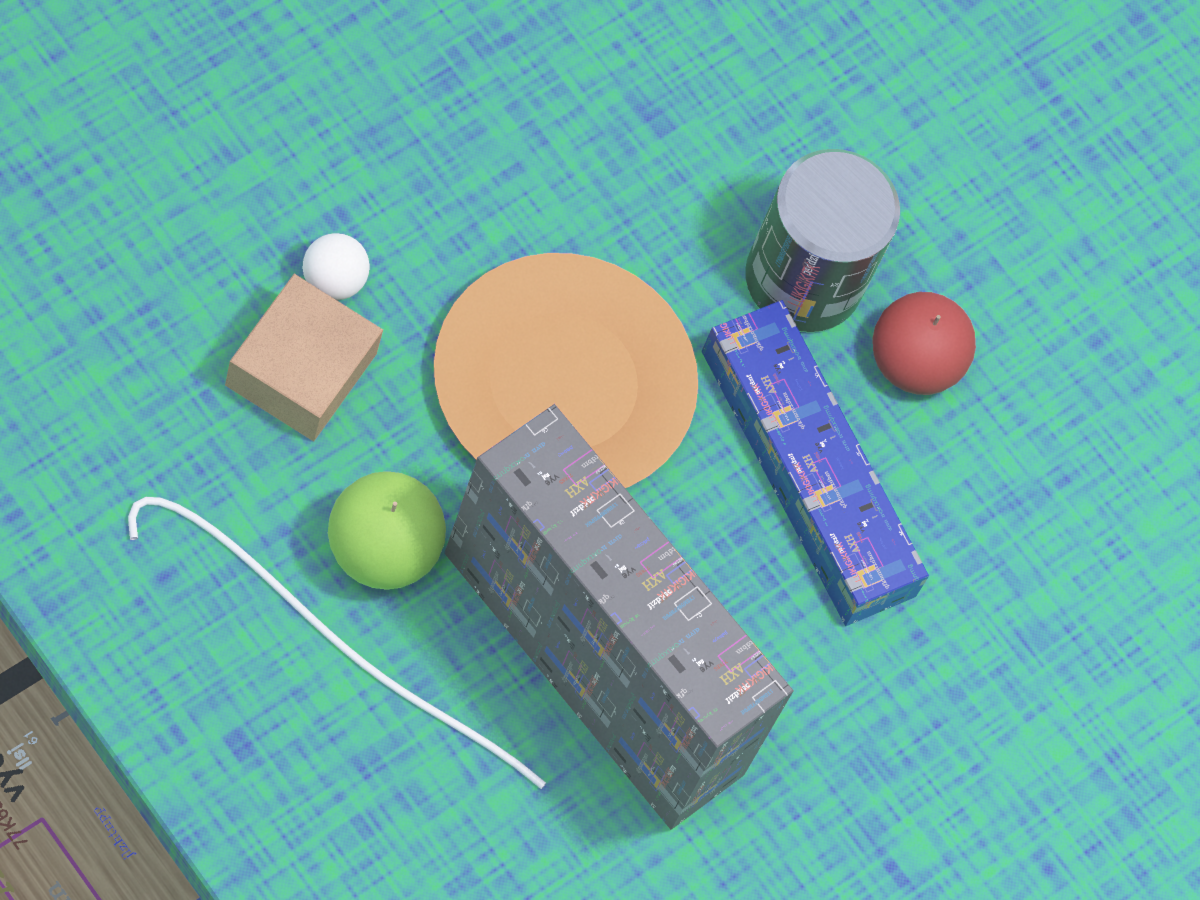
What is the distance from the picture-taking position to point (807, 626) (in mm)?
2620

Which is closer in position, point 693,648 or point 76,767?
point 693,648

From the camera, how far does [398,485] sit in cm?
254.9

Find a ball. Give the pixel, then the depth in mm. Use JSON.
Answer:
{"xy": [336, 265], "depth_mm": 2620}

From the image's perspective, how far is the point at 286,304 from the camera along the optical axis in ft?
8.551

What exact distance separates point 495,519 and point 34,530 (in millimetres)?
278

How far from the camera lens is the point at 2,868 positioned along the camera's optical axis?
3355 millimetres

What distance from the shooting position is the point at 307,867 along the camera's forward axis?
8.248 ft

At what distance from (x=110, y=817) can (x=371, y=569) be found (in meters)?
0.902

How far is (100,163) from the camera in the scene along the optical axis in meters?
2.664

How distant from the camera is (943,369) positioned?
8.687 ft

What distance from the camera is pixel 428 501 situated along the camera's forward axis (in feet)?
8.374

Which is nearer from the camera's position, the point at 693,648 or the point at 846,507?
the point at 693,648

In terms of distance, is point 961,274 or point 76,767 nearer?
point 961,274

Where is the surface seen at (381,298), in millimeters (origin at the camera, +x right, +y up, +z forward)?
(-131, 91, 2659)

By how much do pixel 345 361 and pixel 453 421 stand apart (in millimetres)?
75

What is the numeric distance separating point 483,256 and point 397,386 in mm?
103

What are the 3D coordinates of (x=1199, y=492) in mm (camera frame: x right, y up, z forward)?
(366, -26, 2695)
